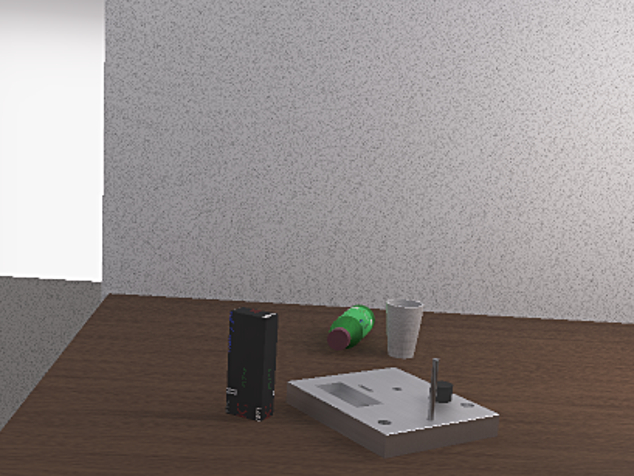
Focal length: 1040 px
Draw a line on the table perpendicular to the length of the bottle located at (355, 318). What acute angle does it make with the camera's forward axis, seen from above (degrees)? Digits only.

74

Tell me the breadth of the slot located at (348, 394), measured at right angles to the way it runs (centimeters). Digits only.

3.6

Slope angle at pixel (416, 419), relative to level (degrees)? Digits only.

0

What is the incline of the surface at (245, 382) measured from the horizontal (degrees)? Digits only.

90

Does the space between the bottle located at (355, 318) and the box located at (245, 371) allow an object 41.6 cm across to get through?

No.

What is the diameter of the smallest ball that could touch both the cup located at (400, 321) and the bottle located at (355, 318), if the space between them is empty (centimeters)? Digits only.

3.7

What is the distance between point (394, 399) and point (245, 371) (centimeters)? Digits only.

17.0

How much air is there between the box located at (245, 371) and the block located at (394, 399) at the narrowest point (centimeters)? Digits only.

3.8

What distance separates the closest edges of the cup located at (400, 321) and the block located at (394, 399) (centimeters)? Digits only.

13.1

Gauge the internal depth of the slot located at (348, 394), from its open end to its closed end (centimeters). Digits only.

1.1

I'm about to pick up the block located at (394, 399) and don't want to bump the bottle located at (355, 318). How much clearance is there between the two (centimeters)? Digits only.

13.5

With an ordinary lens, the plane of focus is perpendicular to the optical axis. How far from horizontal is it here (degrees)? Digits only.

81

